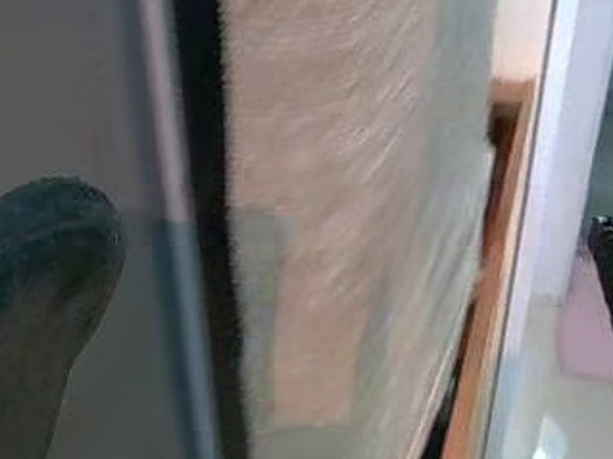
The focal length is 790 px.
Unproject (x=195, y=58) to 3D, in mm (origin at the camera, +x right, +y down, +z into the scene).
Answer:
(-21, -33, 147)

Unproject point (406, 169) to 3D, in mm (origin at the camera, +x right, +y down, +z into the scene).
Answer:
(26, -16, 207)

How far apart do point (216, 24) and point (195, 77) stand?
0.013 m

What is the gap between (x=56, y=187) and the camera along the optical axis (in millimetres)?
92

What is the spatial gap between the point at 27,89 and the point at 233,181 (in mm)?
48

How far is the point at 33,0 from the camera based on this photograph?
0.149 metres

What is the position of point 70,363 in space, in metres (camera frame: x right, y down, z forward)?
(-0.027, 0.015, 0.091)

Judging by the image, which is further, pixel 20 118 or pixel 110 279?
pixel 20 118

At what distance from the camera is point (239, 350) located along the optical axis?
0.192 meters

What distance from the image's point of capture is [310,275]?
17.6cm

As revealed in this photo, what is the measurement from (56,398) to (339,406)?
0.421 ft

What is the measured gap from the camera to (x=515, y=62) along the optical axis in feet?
2.188

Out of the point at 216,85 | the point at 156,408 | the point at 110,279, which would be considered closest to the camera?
the point at 110,279

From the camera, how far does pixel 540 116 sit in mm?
691

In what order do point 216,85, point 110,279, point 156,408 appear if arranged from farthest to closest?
point 156,408 > point 216,85 > point 110,279

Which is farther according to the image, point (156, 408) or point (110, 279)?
point (156, 408)

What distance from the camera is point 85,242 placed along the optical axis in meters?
0.089

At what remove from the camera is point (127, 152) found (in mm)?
165

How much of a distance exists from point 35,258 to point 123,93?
0.284 ft

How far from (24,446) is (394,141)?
0.130m

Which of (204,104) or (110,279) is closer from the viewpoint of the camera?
(110,279)

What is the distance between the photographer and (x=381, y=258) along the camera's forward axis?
7.93 inches

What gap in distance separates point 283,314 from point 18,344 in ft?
0.364
